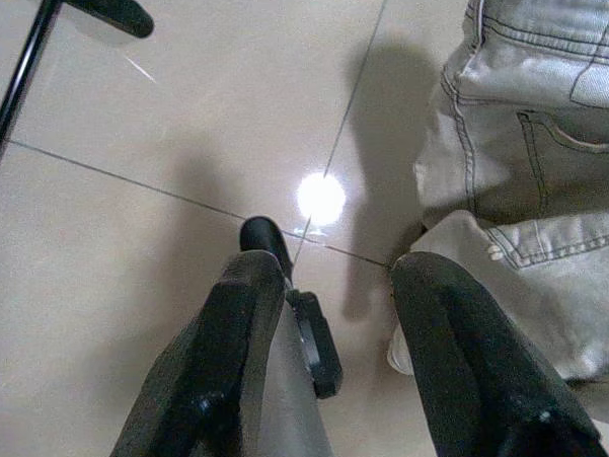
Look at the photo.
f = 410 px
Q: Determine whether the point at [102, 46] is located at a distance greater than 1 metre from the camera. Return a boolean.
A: False
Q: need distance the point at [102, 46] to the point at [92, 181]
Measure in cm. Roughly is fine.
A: 20
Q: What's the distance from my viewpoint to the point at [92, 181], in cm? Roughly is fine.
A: 63
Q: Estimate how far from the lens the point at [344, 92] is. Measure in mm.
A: 624
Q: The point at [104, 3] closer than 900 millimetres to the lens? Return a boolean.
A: True
